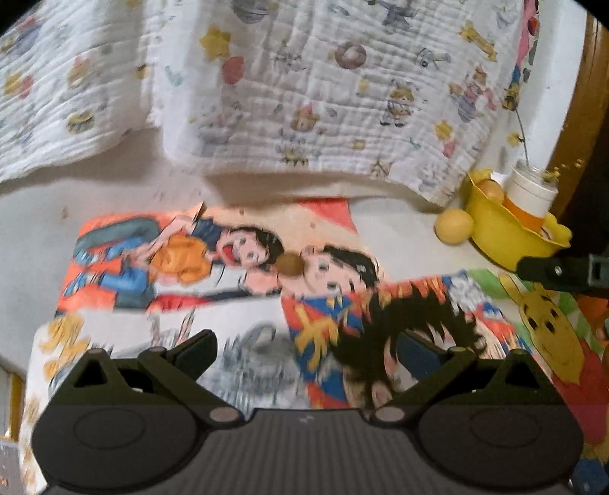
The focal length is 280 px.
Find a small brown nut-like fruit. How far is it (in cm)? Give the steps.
Location: (290, 263)
Edge pixels: (276, 260), (304, 267)
Size in pixels = sqrt((304 - 276)^2 + (267 - 260)^2) = 29 px
True size: about 3.2 cm
Distance = focal length * true size / size in pixels = 280 * 3.2 / 29 = 30.9 cm
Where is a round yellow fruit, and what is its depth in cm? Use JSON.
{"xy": [453, 225], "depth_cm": 38.1}
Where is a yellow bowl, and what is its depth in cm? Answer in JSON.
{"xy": [499, 236], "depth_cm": 34.7}
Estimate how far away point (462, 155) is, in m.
0.351
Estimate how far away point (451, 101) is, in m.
0.291
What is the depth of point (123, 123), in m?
0.218
